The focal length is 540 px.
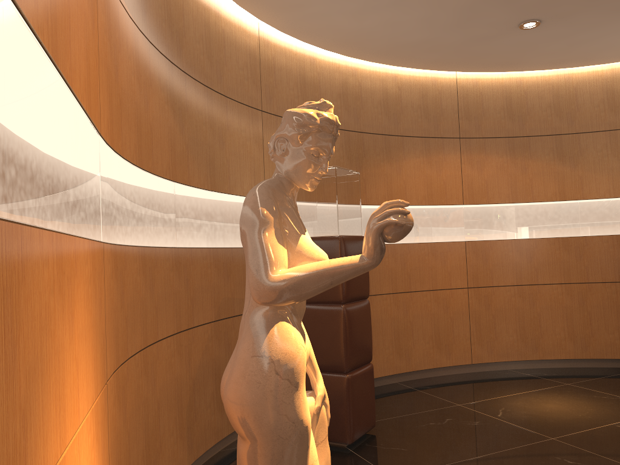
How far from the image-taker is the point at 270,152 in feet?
5.33

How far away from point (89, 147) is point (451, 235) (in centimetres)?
473

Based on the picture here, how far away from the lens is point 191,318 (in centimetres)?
343

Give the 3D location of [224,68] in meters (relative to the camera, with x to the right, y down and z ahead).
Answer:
(-0.65, -1.25, 4.09)

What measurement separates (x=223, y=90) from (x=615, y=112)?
4413mm

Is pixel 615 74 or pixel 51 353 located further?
pixel 615 74

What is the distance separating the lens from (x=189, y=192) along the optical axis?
350cm

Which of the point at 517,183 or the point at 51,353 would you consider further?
the point at 517,183

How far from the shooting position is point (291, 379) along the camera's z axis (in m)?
1.37

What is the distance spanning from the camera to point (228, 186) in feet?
13.3

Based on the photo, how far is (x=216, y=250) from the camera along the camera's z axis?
383 cm

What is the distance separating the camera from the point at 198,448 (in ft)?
11.3

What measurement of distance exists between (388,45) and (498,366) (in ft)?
11.9

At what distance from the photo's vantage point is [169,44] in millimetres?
3315

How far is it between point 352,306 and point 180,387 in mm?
1334

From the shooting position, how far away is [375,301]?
545cm

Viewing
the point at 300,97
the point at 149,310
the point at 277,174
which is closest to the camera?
the point at 277,174

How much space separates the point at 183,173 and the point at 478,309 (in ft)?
12.6

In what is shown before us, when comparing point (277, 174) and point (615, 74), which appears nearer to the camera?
point (277, 174)

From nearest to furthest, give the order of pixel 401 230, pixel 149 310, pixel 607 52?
pixel 401 230 < pixel 149 310 < pixel 607 52

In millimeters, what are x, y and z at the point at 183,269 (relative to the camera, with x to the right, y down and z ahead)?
(-791, 228, 3347)

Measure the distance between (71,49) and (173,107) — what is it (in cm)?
187

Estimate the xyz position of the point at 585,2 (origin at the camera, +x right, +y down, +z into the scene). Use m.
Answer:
(2.22, -1.86, 4.33)
